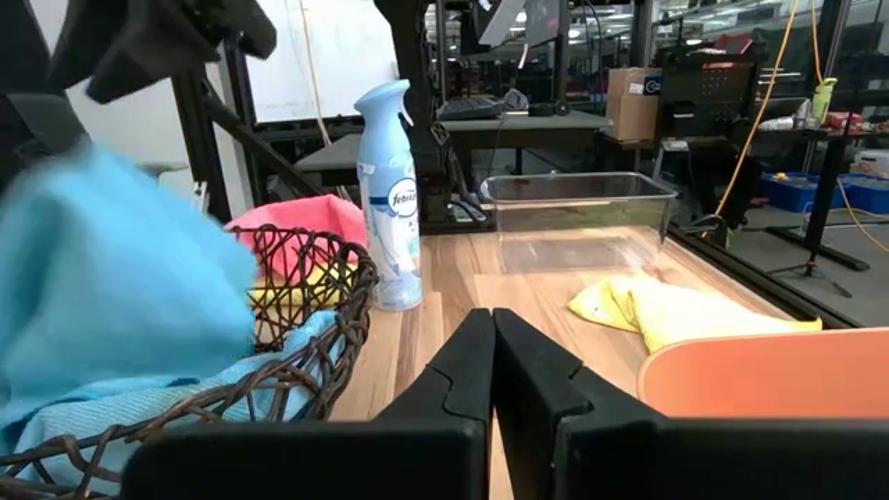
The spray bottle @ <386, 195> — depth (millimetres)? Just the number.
466
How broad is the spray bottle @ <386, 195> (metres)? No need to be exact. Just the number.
0.06
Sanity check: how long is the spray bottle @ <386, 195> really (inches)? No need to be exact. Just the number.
9
